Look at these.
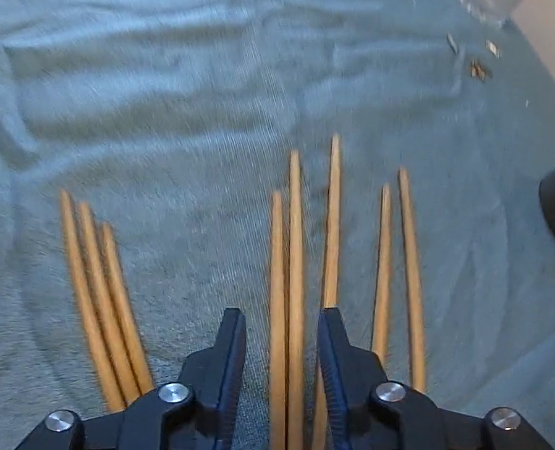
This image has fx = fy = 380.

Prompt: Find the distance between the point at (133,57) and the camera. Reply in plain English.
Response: The z-distance from the camera to the point at (133,57) is 8.7in.

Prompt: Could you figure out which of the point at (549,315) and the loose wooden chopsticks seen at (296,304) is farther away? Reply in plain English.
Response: Of the point at (549,315) and the loose wooden chopsticks seen at (296,304), the more remote from the camera is the point at (549,315).

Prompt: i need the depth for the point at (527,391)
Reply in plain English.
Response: The distance from the camera to the point at (527,391) is 7.8in.

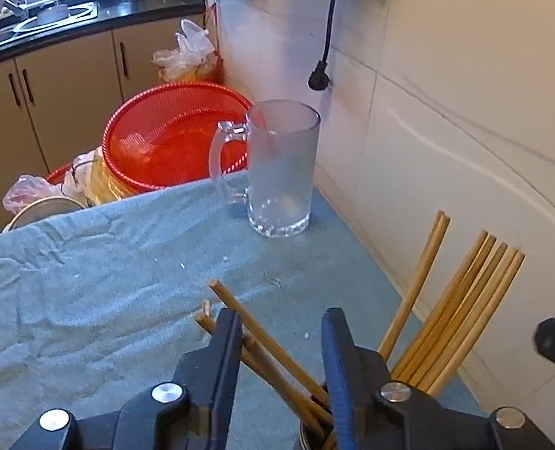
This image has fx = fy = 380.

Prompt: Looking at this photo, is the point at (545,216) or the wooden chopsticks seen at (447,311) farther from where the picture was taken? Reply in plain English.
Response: Comparing the wooden chopsticks seen at (447,311) and the point at (545,216), the more distant object is the point at (545,216).

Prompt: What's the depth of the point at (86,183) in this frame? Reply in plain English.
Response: In this image, the depth of the point at (86,183) is roughly 30.3in.

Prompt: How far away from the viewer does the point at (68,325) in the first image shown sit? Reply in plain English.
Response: From where the picture was taken, the point at (68,325) in the first image shown is about 6.1in away.

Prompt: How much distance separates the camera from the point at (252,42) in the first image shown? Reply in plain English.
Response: The distance from the camera to the point at (252,42) in the first image shown is 9.9in.

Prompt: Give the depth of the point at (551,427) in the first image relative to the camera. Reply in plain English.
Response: Looking through the camera, the point at (551,427) in the first image is about 7.6in away.

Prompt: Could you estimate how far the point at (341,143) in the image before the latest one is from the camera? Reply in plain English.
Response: The camera is separated from the point at (341,143) in the image before the latest one by 9.2in.

